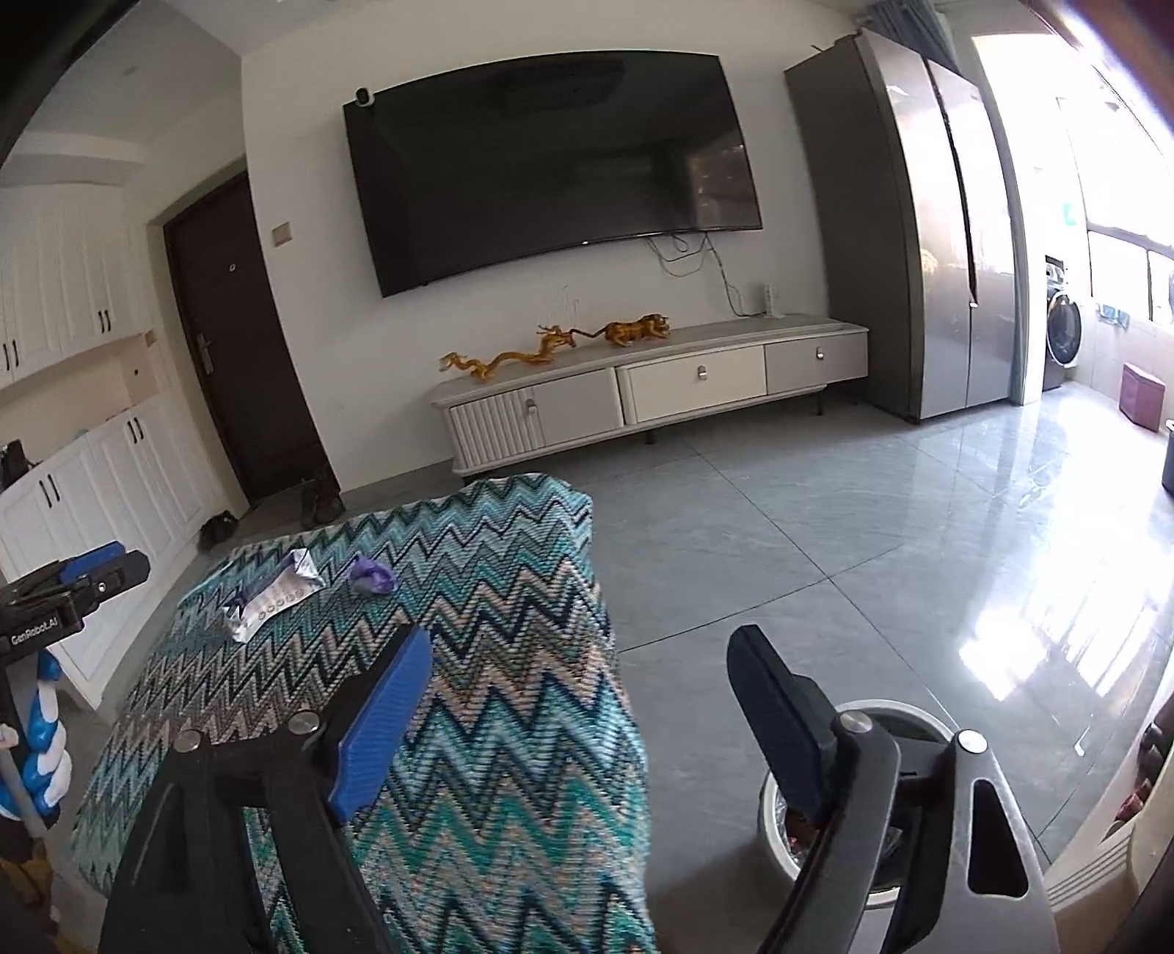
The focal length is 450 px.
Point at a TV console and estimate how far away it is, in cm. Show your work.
Pixel: (596, 392)
Edges: (642, 341), (662, 425)
Size in the image = sqrt((662 - 642)**2 + (425 - 341)**2) = 86 px
Real size ~ 31.8 cm
Distance = focal length * real size / size in the image = 450 * 31.8 / 86 = 166.4 cm
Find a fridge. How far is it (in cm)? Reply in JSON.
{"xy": [907, 200], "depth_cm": 104.1}
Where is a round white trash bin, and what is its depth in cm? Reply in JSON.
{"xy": [907, 720], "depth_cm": 37.9}
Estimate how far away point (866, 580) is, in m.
0.910
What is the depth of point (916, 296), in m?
1.243
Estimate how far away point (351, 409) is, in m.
1.663
